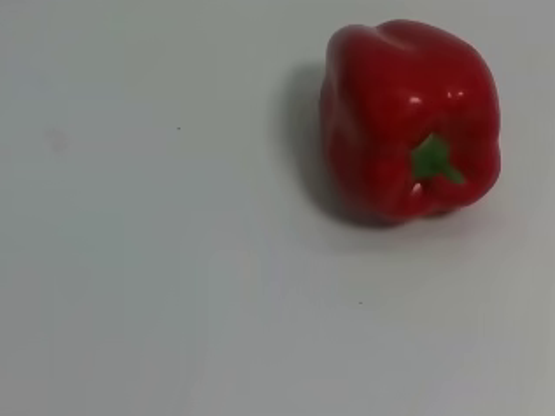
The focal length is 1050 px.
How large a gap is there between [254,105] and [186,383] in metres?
0.145

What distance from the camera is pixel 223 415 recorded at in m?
0.407

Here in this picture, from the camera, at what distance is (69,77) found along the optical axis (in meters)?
0.502

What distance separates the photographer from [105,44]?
0.515m

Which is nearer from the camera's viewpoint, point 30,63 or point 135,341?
point 135,341

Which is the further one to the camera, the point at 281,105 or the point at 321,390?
the point at 281,105

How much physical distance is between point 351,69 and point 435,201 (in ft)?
0.216

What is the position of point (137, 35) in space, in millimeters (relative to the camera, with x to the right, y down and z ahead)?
(-70, -86, 519)

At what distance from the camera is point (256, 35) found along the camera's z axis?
1.714 feet

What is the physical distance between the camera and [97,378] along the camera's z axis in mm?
414

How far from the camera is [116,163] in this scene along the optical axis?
473mm

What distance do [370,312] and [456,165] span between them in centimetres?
7.0

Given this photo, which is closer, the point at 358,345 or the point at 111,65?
the point at 358,345

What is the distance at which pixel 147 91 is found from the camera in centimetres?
49.9

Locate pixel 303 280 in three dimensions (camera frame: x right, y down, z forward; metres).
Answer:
(0.011, 0.030, 0.443)

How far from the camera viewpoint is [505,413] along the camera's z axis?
0.412 metres

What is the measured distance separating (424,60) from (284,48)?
103 mm

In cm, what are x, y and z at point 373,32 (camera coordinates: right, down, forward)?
(4.2, -7.7, 45.9)

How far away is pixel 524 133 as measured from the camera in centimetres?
49.2

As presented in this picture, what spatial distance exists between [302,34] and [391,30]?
0.245ft

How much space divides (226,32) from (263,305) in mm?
156
